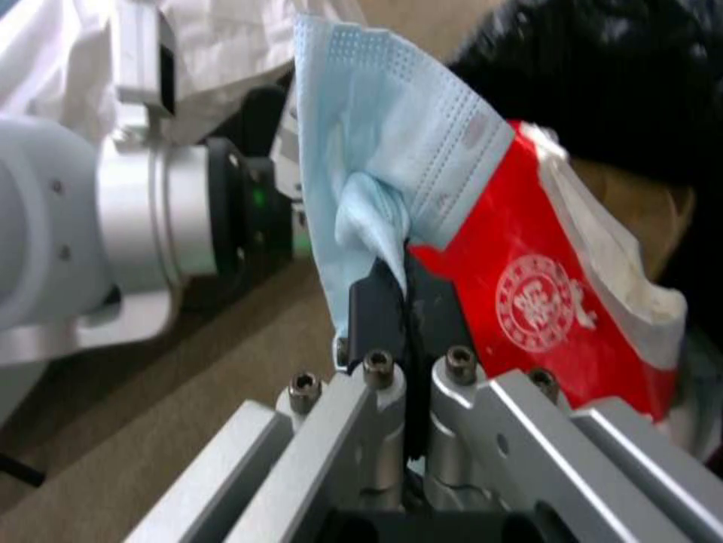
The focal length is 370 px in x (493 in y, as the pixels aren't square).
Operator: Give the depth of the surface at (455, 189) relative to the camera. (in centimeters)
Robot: 11.9 centimeters.
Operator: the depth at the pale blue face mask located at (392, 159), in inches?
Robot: 4.7 inches.
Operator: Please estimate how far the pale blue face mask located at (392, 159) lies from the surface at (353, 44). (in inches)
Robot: 1.1 inches.
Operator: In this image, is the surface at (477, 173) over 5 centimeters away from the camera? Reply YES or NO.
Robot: YES.
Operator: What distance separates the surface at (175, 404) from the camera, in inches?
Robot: 34.6 inches.
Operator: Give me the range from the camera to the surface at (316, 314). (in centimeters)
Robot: 79.9 centimeters.
